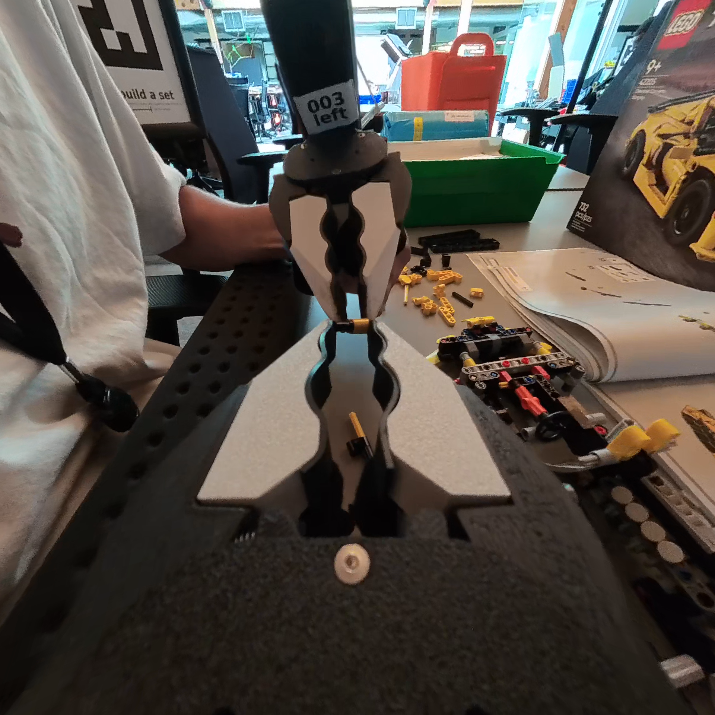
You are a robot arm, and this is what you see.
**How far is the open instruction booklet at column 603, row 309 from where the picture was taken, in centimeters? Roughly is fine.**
29 centimeters.

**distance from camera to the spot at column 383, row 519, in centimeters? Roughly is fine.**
17 centimeters.

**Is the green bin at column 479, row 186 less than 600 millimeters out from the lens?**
Yes.

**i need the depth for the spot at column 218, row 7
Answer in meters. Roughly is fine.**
4.31 meters.

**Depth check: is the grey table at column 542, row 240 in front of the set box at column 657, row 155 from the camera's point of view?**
No.

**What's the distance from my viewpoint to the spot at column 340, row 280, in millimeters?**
240 millimeters.

